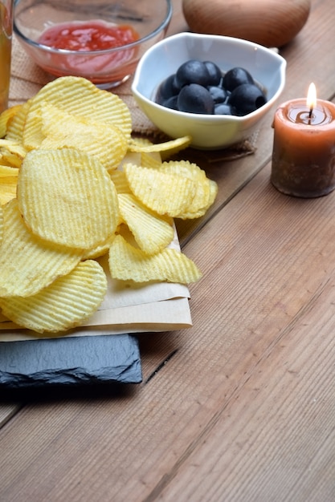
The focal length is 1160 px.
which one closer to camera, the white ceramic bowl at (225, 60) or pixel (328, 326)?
Pixel (328, 326)

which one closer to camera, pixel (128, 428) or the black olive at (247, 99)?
Pixel (128, 428)

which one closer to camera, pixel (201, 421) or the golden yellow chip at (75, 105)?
Pixel (201, 421)

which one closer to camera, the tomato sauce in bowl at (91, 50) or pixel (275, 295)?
Pixel (275, 295)

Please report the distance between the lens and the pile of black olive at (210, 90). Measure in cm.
82.5 centimetres

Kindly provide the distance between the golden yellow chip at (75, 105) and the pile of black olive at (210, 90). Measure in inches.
3.8 inches

